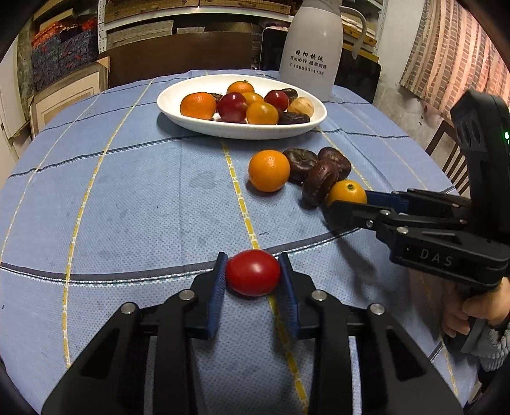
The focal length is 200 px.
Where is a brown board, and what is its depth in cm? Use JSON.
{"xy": [178, 61], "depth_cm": 79.4}
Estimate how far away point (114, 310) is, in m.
0.095
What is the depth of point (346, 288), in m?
0.125
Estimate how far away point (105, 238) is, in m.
0.126
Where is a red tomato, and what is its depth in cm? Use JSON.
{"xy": [253, 272], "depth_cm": 10.3}
